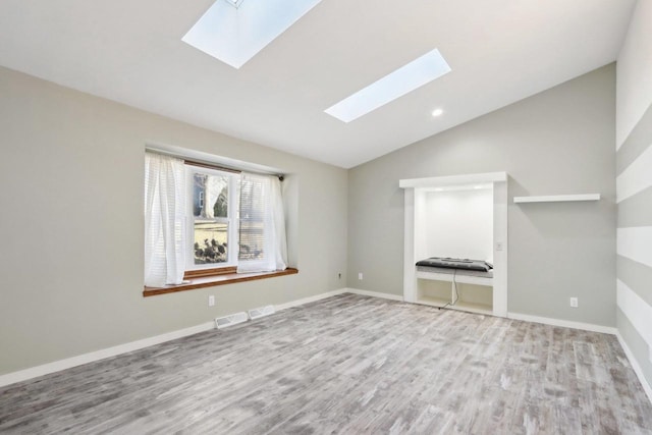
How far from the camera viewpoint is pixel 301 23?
2.50 metres

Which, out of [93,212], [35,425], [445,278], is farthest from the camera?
[445,278]

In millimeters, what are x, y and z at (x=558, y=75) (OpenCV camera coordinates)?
(2933, -1784, 3977)

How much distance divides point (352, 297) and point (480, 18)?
4.37 meters

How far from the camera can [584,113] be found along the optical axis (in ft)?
13.2

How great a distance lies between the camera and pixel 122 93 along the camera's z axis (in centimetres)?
295

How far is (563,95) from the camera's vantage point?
13.7ft

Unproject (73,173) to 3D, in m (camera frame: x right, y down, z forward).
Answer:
(-2.26, -0.39, 2.82)

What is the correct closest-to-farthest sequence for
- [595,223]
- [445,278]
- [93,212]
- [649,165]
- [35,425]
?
[35,425], [649,165], [93,212], [595,223], [445,278]

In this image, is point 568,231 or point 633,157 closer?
point 633,157

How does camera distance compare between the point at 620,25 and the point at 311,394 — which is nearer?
the point at 311,394

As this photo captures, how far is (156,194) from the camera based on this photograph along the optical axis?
358cm

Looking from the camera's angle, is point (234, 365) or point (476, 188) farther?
point (476, 188)

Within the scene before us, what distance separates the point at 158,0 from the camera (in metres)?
2.09

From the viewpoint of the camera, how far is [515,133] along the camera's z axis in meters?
4.48

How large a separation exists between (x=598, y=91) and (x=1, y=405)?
660cm

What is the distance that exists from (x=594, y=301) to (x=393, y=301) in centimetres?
268

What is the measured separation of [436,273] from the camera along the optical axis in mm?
5109

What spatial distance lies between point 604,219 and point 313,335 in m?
3.83

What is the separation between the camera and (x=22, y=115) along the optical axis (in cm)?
255

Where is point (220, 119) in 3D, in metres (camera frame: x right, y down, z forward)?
(-1.22, -1.13, 3.64)

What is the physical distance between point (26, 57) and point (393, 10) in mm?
2837

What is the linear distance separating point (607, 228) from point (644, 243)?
151 centimetres
